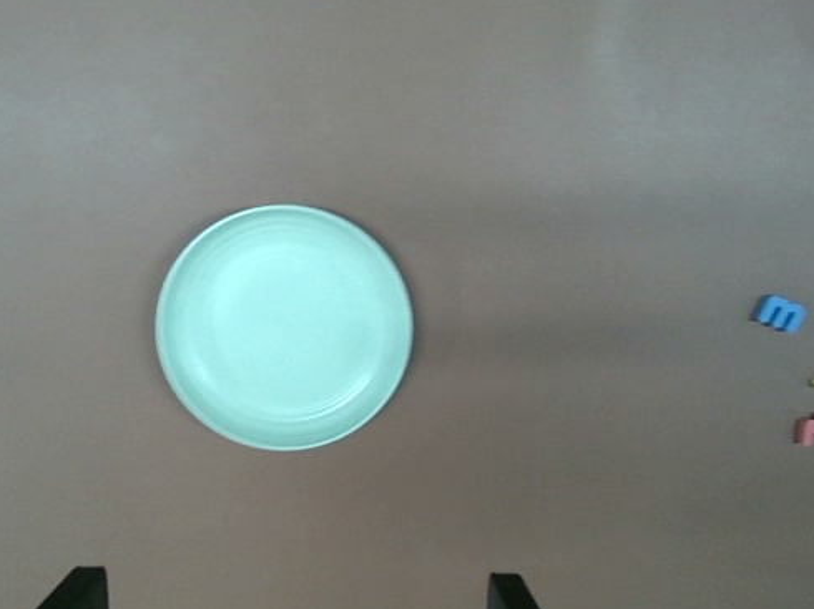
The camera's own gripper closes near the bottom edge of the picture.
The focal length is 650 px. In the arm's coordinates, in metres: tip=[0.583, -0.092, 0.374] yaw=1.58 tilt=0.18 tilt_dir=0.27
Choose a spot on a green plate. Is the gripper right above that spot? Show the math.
Green plate: pixel (286, 312)
Going straight down, the gripper lands at: (305, 318)
Offset right in the image ≈ -0.015 m
Offset up in the image ≈ 0.005 m
Image right, in the arm's axes = (cos(yaw), sin(yaw)) = (cos(1.58), sin(1.58)) = (-0.009, 1.000)
Image up, in the arm's axes = (-sin(yaw), cos(yaw)) = (-1.000, -0.009)
Move = offset right × image right + offset up × image up = -0.015 × (-0.009, 1.000) + 0.005 × (-1.000, -0.009) = (-0.005, -0.015) m
New position = tip + move = (0.583, -0.092) + (-0.005, -0.015) = (0.578, -0.107) m
Length of the move = √((-0.005)² + (-0.015)²) = 0.016 m
Lined up (within 0.02 m)? 0.016 < 0.02, so yes
